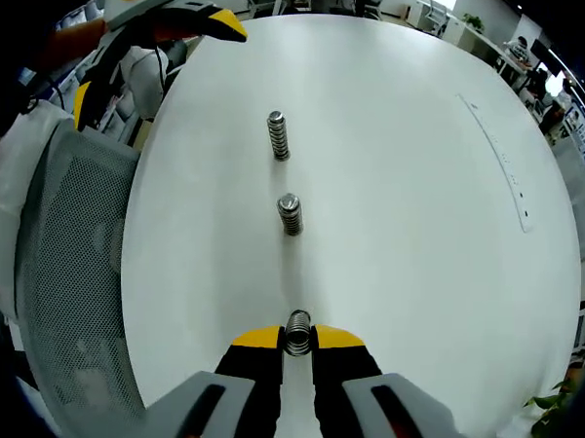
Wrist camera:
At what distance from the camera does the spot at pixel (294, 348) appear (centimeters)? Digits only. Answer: 9.8
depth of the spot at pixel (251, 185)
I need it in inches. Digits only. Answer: 7.8
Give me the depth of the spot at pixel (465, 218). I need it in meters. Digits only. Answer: 0.174
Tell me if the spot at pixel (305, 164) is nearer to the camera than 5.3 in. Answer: No.
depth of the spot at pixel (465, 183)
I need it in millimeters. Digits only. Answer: 188
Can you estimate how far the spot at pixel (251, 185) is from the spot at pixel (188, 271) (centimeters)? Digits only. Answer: 10.4
